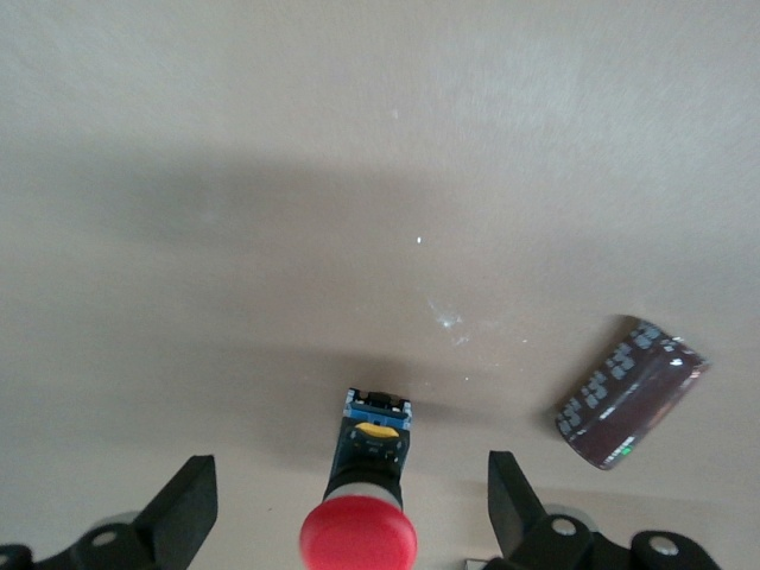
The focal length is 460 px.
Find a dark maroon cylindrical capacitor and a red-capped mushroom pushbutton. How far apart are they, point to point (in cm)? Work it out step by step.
Dark maroon cylindrical capacitor: at (628, 393), depth ~ 18.4 cm
Red-capped mushroom pushbutton: at (361, 523), depth ~ 14.6 cm
Offset in the image plane ~ 11.1 cm
Depth offset = 18.4 - 14.6 = 3.8 cm
Straight-line distance = sqrt(offset in the image plane**2 + depth offset**2) = sqrt(11.1**2 + 3.8**2) = 11.7 cm
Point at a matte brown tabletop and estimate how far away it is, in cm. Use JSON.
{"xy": [380, 178], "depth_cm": 18.6}
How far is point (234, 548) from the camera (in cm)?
24.3
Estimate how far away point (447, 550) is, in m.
0.238
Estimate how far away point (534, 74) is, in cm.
17.3
